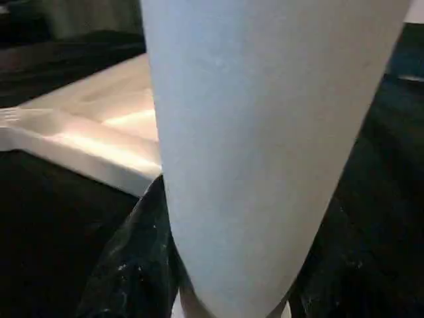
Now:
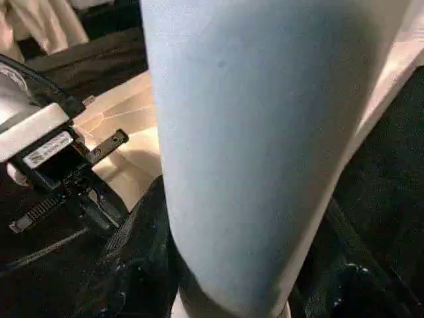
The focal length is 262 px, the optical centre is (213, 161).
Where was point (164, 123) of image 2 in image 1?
moved
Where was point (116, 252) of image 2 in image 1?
on the gripper
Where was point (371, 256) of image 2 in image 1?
on the gripper
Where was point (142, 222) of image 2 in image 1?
on the gripper
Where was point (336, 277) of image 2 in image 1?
on the gripper
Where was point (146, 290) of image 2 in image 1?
on the gripper
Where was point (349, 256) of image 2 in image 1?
on the gripper
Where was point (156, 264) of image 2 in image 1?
on the gripper
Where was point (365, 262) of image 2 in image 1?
on the gripper
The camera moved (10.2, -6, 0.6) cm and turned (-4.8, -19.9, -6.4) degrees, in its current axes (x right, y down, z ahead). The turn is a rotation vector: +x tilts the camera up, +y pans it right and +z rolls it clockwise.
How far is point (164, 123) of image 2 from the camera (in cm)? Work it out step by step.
Match in image 1: it moved, so can't triangulate
Depth by eye ≈ 5.7 cm
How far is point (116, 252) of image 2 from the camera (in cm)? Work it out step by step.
Match in image 1: it moves with the camera, so can't triangulate
Depth by eye ≈ 6.4 cm
